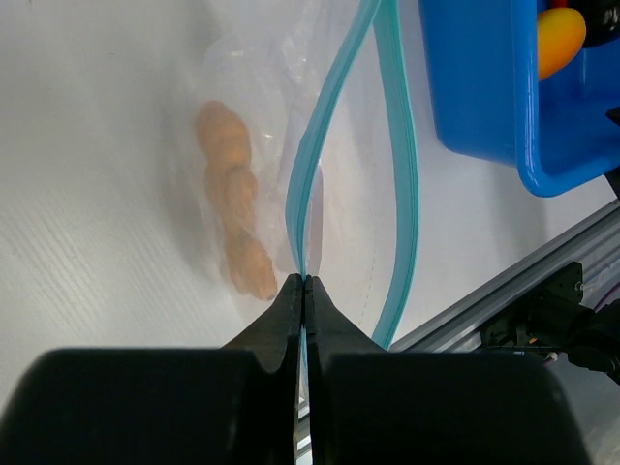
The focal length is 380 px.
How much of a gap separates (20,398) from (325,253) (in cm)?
33.8

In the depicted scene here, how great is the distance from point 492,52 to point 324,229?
7.78 inches

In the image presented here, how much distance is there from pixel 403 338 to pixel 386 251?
0.115 metres

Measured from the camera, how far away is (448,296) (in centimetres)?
45.3

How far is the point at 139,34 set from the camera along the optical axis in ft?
0.856

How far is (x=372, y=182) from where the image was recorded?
1.208 feet

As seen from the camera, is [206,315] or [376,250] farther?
[376,250]

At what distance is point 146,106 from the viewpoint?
27.3 centimetres

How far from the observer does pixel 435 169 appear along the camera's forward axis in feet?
1.315

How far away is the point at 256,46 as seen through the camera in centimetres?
29.4

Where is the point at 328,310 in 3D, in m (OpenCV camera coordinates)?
(0.005, 0.020, 0.104)

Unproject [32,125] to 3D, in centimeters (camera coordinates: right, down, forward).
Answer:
(-18.5, -7.3, 24.7)

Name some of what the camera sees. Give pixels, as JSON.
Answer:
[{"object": "blue-green zipper", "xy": [308, 194]}]

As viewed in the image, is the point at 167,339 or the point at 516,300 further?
the point at 516,300

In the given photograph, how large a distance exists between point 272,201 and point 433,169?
0.184 metres

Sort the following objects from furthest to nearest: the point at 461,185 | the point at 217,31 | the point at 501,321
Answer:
the point at 501,321 → the point at 461,185 → the point at 217,31

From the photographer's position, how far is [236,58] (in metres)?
0.291

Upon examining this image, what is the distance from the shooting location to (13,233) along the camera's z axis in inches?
10.07
